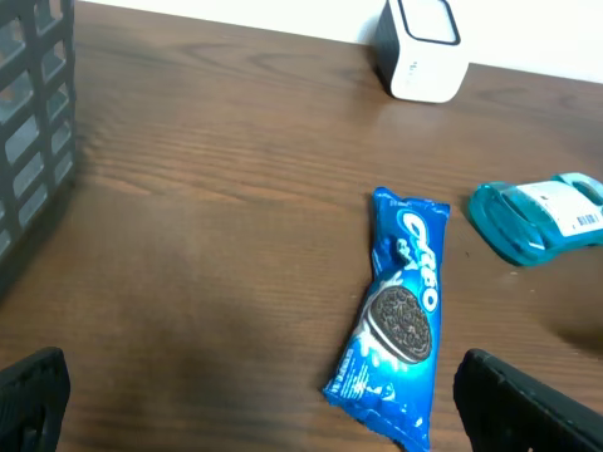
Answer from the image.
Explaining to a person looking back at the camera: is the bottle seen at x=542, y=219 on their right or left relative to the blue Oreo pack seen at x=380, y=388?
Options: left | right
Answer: left
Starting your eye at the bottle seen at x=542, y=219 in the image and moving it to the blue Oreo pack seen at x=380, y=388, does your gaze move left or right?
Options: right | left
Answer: left
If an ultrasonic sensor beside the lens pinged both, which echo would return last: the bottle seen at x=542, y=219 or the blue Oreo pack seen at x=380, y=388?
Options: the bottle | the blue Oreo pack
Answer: the bottle
